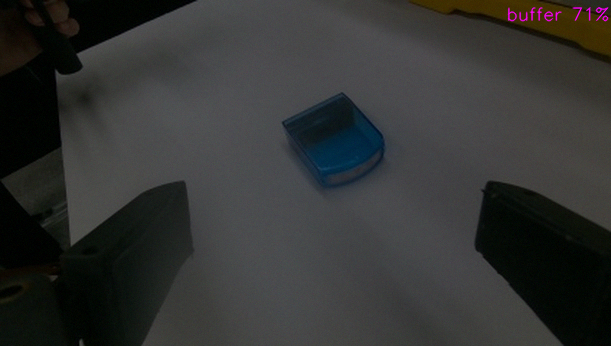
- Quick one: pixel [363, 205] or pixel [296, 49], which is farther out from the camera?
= pixel [296, 49]
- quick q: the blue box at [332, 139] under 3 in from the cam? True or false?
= false
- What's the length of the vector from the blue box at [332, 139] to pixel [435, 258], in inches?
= 3.7
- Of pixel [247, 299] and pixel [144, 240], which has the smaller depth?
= pixel [144, 240]
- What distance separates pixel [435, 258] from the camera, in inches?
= 6.3
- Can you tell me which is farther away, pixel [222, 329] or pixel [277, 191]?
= pixel [277, 191]
